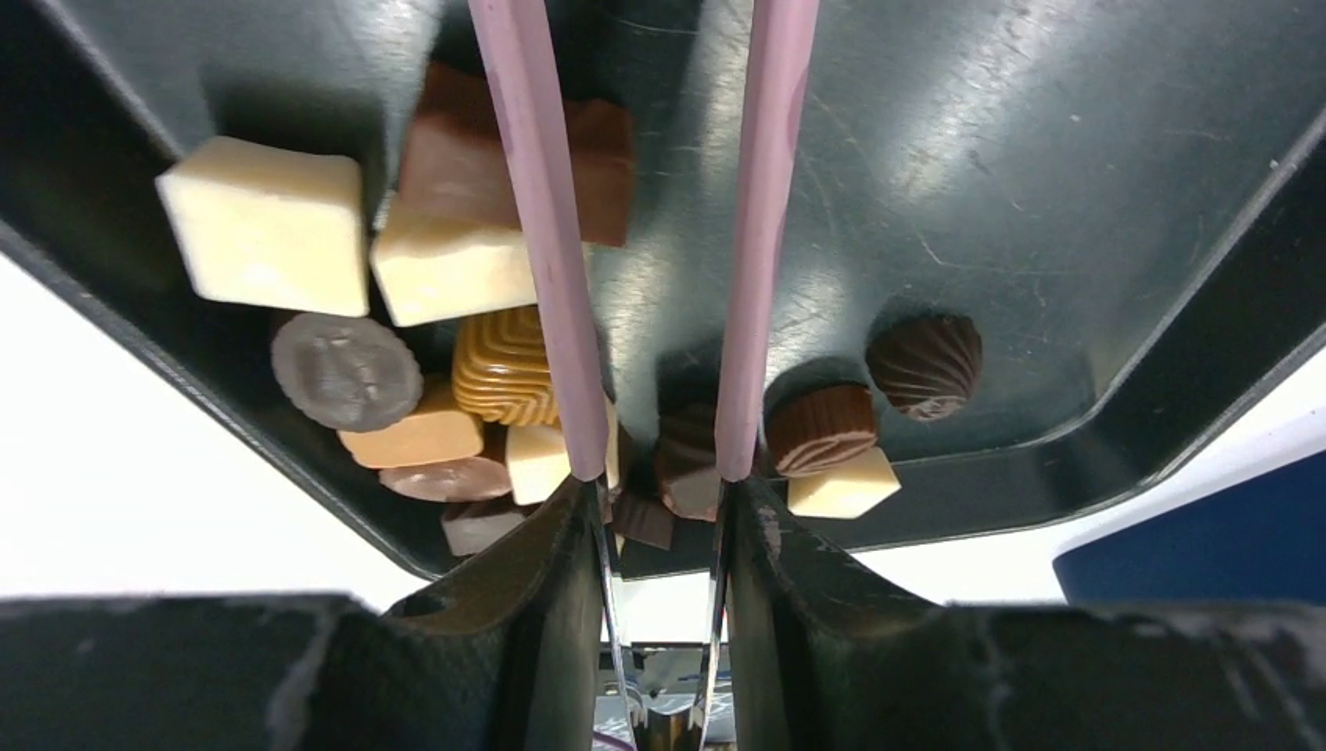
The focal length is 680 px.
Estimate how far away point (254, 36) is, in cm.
9.9
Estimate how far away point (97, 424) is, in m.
0.175
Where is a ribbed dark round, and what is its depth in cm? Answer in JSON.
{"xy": [924, 365], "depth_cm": 16.8}
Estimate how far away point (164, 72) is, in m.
0.102
